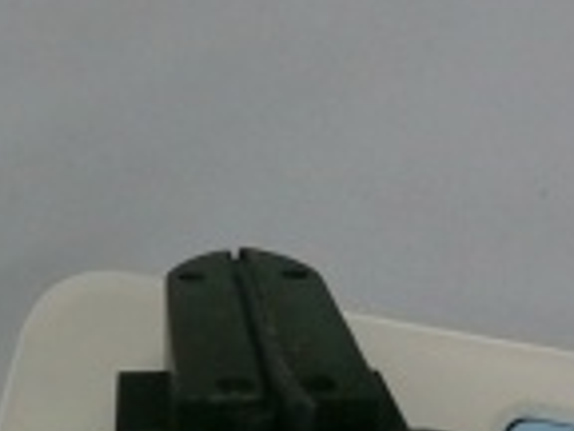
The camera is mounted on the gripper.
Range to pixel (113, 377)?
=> 11.2 cm
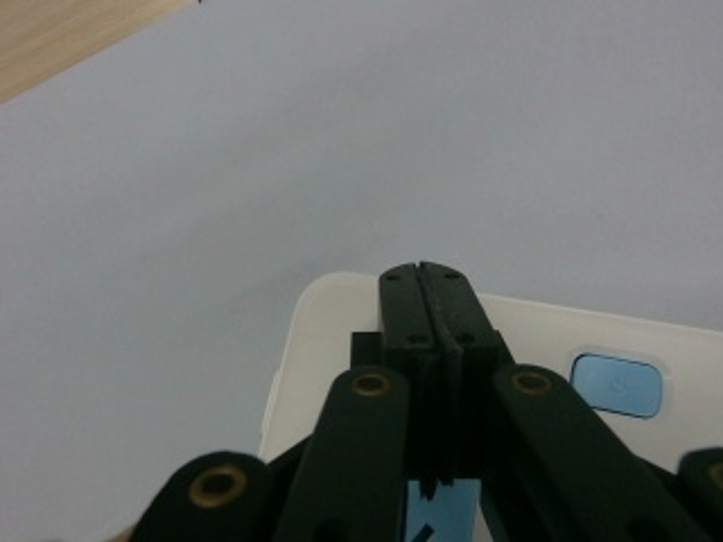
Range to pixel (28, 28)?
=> 23.7 cm
